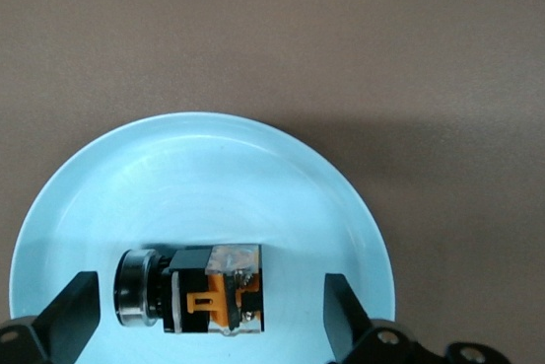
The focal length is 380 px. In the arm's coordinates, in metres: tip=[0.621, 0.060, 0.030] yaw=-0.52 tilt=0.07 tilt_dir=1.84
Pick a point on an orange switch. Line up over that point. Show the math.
Orange switch: pixel (203, 301)
Spot straight below the gripper: (211, 294)
Error right in the picture ≈ -0.005 m
Error up in the picture ≈ -0.004 m
Picture right, in the arm's axes = (cos(yaw), sin(yaw)) = (cos(-0.52), sin(-0.52)) = (0.868, -0.497)
Picture up, in the arm's axes = (-sin(yaw), cos(yaw)) = (0.497, 0.868)
Move = error right × picture right + error up × picture up = -0.005 × (0.868, -0.497) + (-0.004) × (0.497, 0.868) = (-0.006, -0.001) m
New position = tip + move = (0.621, 0.060) + (-0.006, -0.001) = (0.615, 0.059) m
Length of the move = √((-0.006)² + (-0.001)²) = 0.006 m
Lined up already (within 0.02 m)? 0.006 < 0.02, so yes
